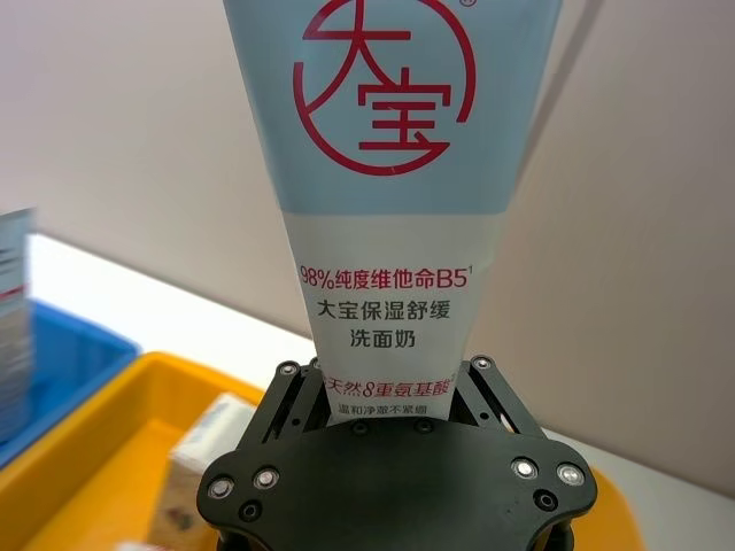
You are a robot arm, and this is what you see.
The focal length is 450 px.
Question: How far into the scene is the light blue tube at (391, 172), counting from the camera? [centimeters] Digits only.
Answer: 8.1

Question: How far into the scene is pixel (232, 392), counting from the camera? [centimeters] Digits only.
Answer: 35.5

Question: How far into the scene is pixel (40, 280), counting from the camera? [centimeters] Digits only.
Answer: 49.2

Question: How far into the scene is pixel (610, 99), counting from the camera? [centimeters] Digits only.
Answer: 40.7

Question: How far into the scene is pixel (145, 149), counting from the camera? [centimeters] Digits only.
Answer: 51.7

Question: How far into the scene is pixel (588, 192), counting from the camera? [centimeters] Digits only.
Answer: 44.0

